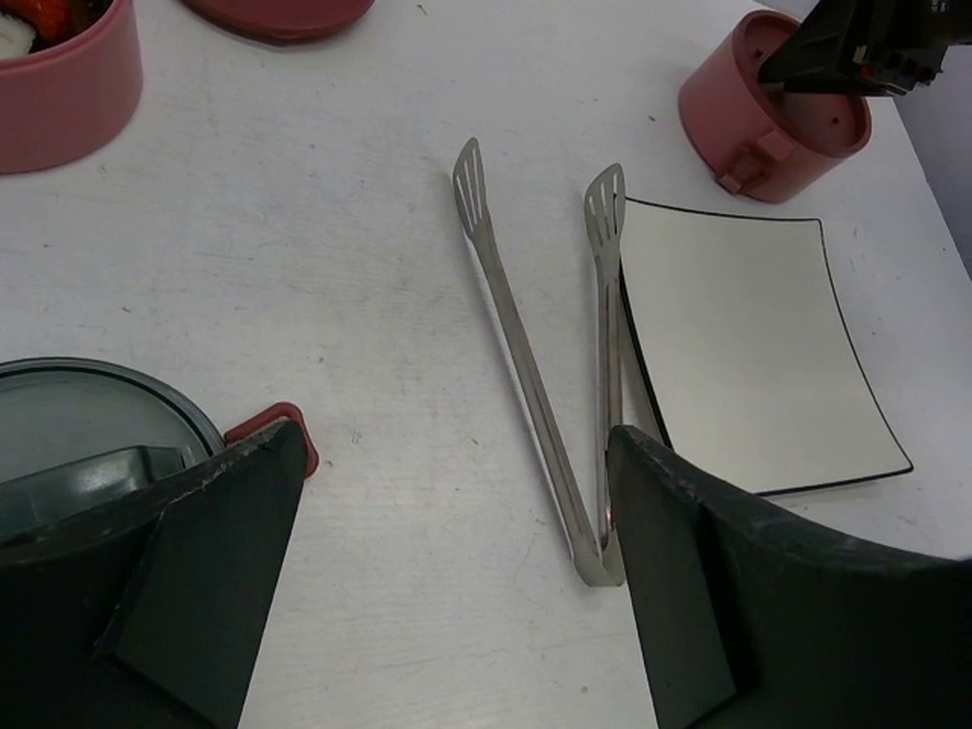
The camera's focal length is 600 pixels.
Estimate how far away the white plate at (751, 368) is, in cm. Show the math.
Actual span ≈ 21.3 cm
Edge pixels: (697, 212), (801, 488)
Span in pixels = sqrt((801 - 697)^2 + (488 - 212)^2) = 295 px
Distance from the camera = focal length * actual span / span in pixels = 600 * 21.3 / 295 = 43.3 cm
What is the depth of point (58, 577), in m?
0.06
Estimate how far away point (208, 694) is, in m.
0.10
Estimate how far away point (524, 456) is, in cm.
34.2
